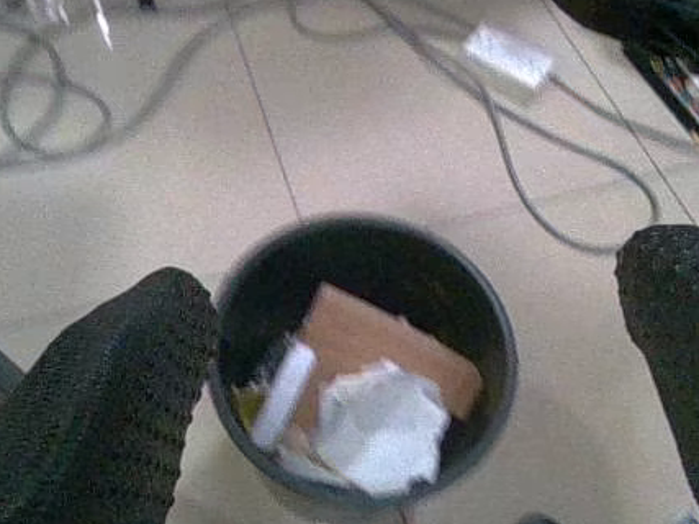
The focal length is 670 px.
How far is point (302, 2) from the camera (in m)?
1.083
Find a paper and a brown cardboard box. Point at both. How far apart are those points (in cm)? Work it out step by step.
Paper: at (382, 415), depth ≈ 59.1 cm
Brown cardboard box: at (349, 333), depth ≈ 61.1 cm
Gap across the image ≈ 7.6 cm
Depth gap = 61.1 - 59.1 = 2.0 cm
Distance = sqrt(gap across the image^2 + depth gap^2) = sqrt(7.6^2 + 2.0^2) = 7.9 cm
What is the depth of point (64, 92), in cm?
92.5
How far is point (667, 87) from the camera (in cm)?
106.9
